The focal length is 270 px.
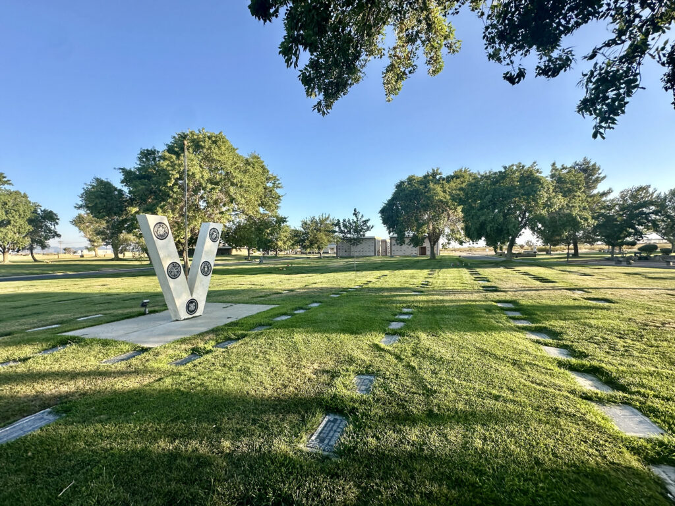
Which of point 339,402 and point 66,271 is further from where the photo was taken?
point 66,271

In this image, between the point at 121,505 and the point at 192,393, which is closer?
the point at 121,505

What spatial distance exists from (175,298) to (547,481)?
611 centimetres

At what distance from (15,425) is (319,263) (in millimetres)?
25464

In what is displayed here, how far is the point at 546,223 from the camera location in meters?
19.2

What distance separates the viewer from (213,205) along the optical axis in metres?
17.5

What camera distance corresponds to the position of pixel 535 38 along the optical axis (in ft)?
10.6

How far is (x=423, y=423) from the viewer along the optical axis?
2.07 meters

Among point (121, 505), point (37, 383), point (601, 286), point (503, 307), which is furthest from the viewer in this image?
point (601, 286)

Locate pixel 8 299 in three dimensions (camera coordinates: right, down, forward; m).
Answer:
(-11.27, 1.59, 9.18)

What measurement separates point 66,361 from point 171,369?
59.9 inches

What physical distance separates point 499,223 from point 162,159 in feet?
77.3

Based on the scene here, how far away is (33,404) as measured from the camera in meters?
2.46

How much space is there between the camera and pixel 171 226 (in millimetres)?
16234

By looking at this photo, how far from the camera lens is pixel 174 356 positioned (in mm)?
3652

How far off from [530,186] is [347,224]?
96.0 feet

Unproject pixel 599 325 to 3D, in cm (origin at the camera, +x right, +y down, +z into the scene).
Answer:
(452, 124, 461)

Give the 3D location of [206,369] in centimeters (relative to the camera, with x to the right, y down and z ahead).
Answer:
(-154, 137, 316)

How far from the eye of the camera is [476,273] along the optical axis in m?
15.0

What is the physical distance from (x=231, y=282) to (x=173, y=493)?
11.8 meters

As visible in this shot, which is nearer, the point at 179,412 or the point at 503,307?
the point at 179,412

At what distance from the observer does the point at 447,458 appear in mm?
1719

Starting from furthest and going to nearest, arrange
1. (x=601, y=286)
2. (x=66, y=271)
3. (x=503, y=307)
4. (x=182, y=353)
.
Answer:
(x=66, y=271), (x=601, y=286), (x=503, y=307), (x=182, y=353)
